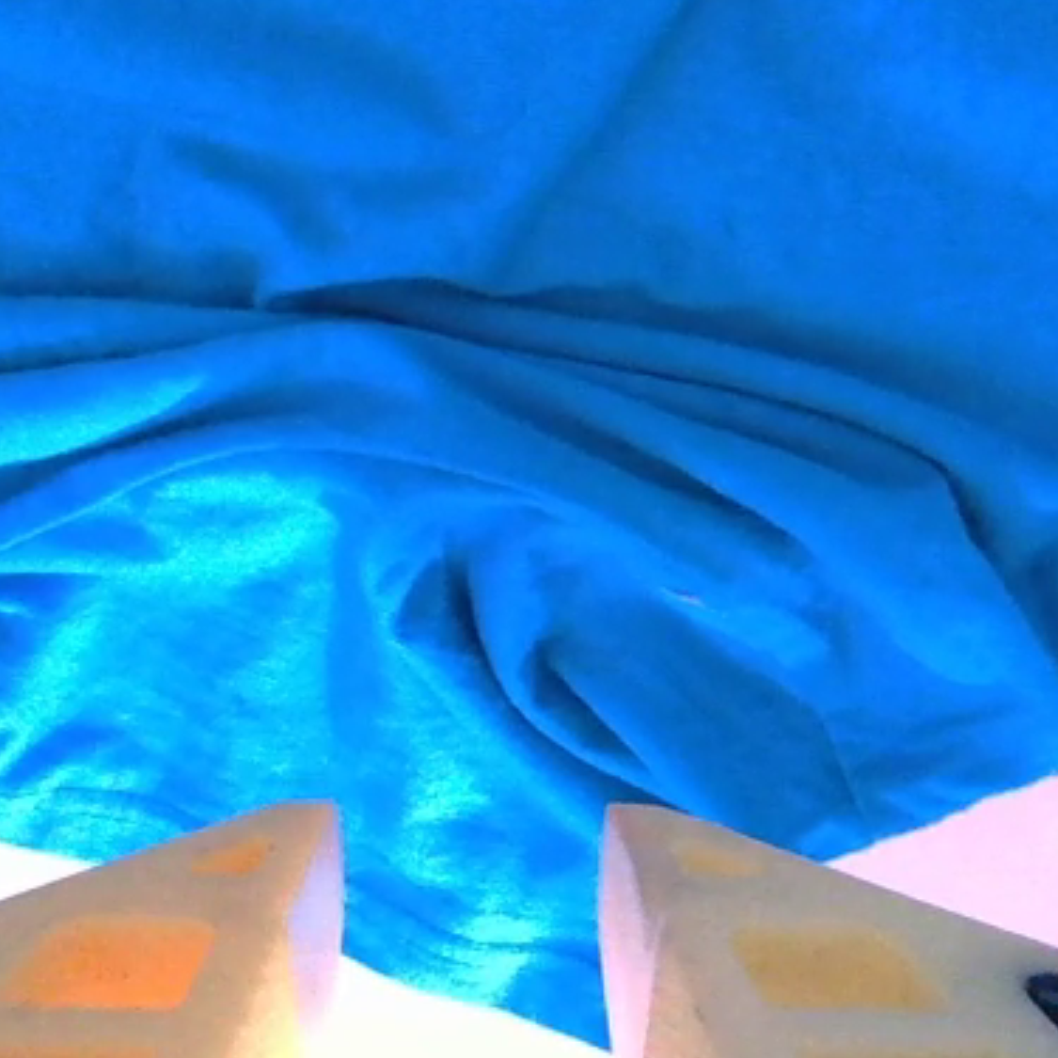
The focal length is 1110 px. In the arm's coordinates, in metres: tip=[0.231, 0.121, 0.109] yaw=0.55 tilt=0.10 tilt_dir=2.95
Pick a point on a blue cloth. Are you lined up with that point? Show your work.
Blue cloth: pixel (492, 311)
Going straight down, the gripper lands at: (508, 494)
Offset right in the image ≈ -0.004 m
Offset up in the image ≈ 0.022 m
Image right, in the arm's axes = (cos(yaw), sin(yaw)) = (cos(0.55), sin(0.55)) = (0.853, 0.523)
Image up, in the arm's axes = (-sin(yaw), cos(yaw)) = (-0.523, 0.853)
Move = offset right × image right + offset up × image up = -0.004 × (0.853, 0.523) + 0.022 × (-0.523, 0.853) = (-0.015, 0.017) m
Goal = tip + move = (0.231, 0.121) + (-0.015, 0.017) = (0.216, 0.138) m
Distance to move = √((-0.015)² + 0.017²) = 0.023 m
Lined up (within 0.02 m)? 0.023 ≥ 0.02, so no
